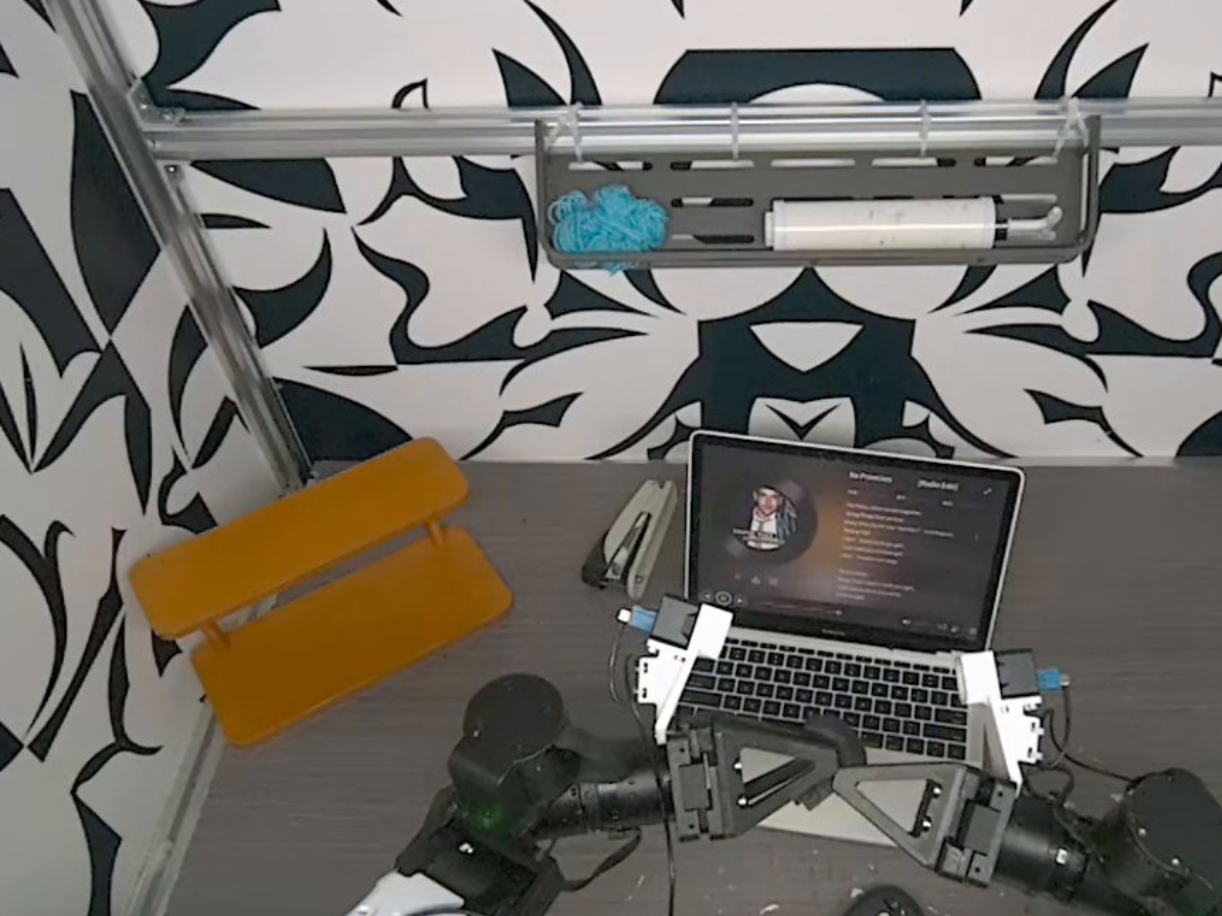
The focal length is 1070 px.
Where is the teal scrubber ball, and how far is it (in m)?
(615, 223), 0.920 m
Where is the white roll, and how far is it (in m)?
(886, 223), 0.909 m
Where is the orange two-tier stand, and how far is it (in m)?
(301, 594), 1.091 m
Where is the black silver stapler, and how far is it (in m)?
(631, 552), 1.103 m
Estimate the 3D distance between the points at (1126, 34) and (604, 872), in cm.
78.2
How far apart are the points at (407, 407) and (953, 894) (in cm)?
77.3
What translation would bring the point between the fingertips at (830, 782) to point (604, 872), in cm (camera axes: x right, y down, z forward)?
-14.2, 5.9, 0.7
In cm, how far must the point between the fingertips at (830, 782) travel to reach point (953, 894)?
29.2
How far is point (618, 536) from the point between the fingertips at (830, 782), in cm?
51.0
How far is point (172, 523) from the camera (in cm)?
102.9
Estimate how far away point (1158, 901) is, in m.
0.602
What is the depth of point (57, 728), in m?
0.867
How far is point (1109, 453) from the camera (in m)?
1.257
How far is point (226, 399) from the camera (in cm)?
113.4
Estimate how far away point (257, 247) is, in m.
1.037
